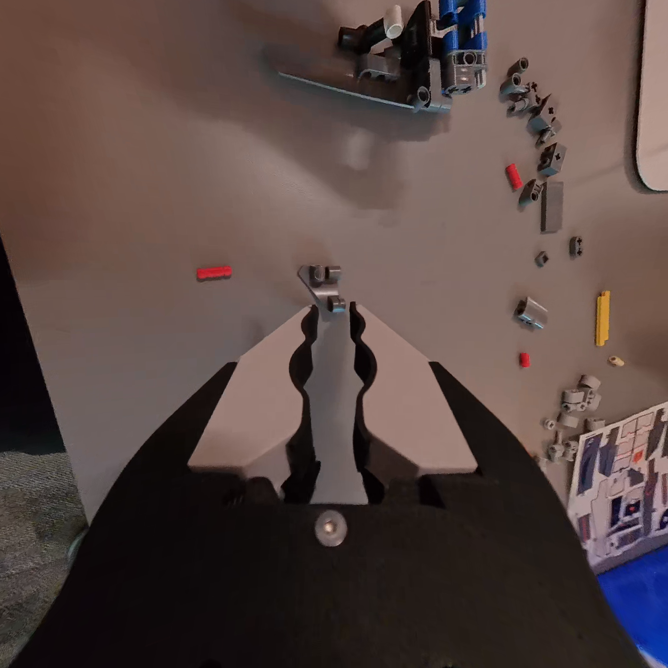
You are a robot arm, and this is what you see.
Along the optical axis, the surface at (x=613, y=248) is offset behind the surface at (x=462, y=310) by 3.4 centimeters.
Of the surface at (x=53, y=61) and the surface at (x=546, y=271), the more distant from the viewpoint is the surface at (x=546, y=271).
The distance between the lens and the surface at (x=113, y=156) is 12.1 centimeters.
